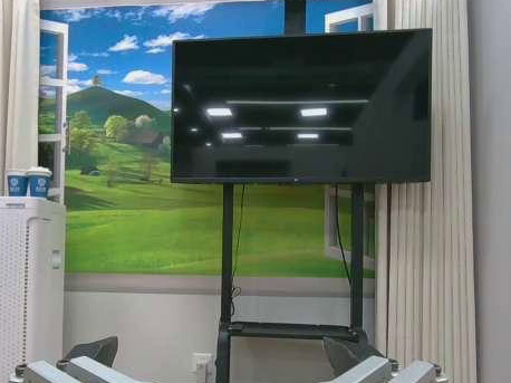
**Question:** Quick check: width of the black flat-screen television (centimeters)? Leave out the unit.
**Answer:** 55.2

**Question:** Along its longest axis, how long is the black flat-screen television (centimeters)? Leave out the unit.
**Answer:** 95.1

